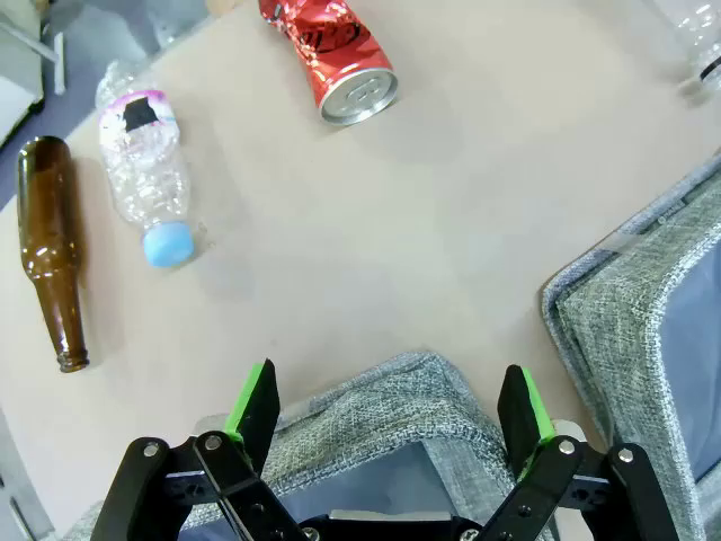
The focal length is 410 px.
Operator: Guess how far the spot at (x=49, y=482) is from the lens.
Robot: 27.5cm
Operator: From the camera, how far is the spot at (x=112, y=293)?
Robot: 27.2cm
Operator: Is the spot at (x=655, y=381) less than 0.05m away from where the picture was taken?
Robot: nope
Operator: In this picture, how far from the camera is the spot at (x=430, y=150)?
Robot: 24.4cm
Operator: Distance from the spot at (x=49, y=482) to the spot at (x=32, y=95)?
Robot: 159.0cm
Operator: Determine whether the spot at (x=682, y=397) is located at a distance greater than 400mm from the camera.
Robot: nope
